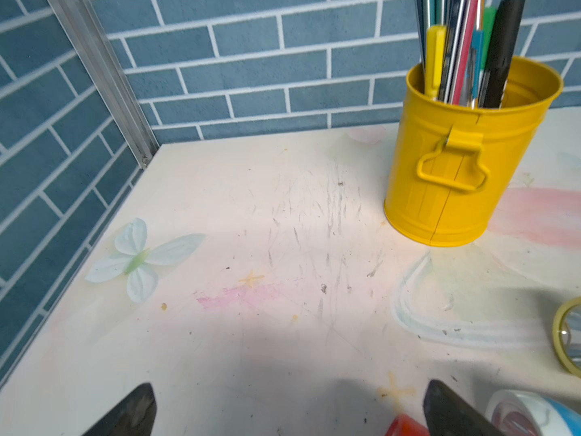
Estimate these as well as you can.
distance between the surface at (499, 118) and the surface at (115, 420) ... 22.1 cm.
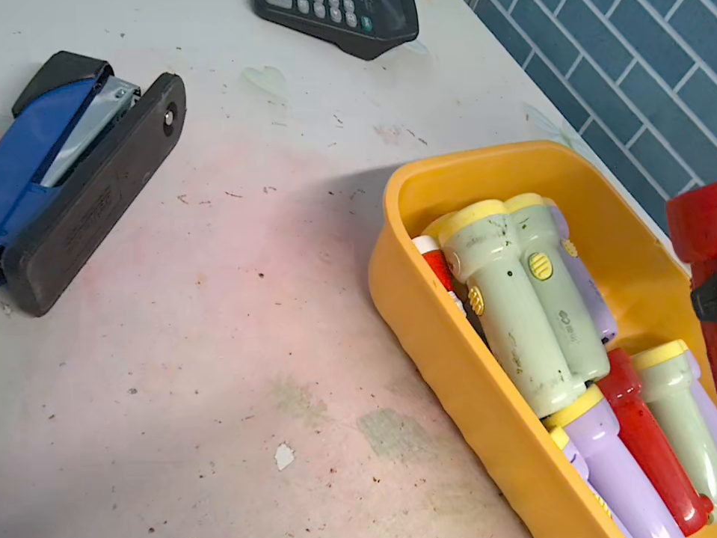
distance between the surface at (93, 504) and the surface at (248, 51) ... 33.1 cm.
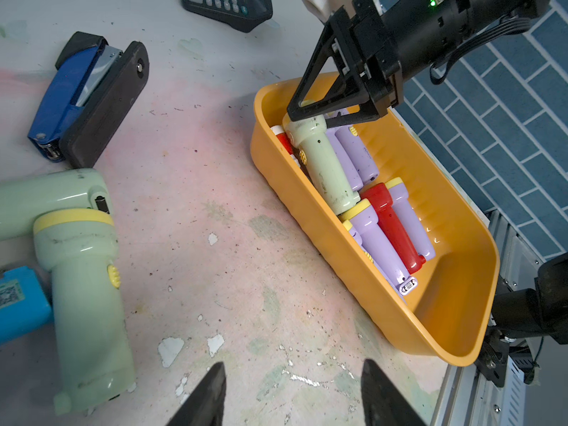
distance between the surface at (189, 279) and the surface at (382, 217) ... 24.3 cm.
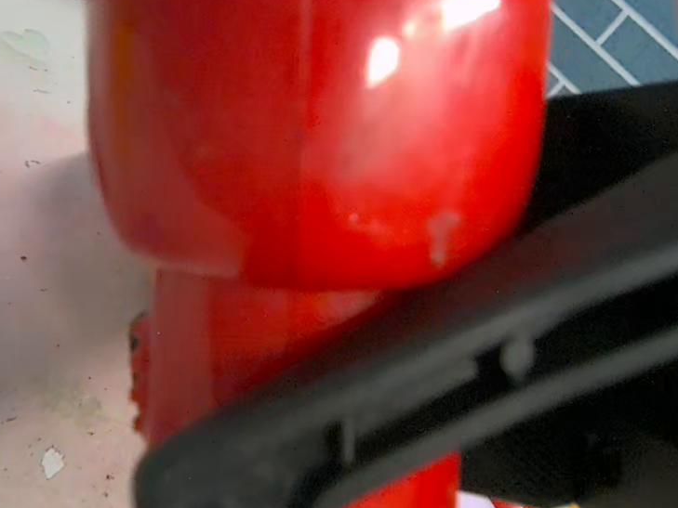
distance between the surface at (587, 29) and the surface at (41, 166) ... 54.5 cm.
